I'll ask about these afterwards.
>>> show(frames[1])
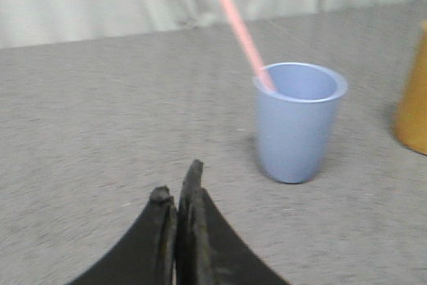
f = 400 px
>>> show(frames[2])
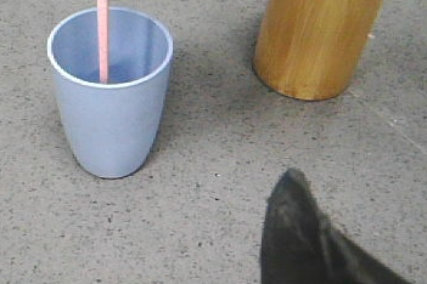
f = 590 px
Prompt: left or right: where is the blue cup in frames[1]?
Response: Right

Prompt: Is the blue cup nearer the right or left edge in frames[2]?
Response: Left

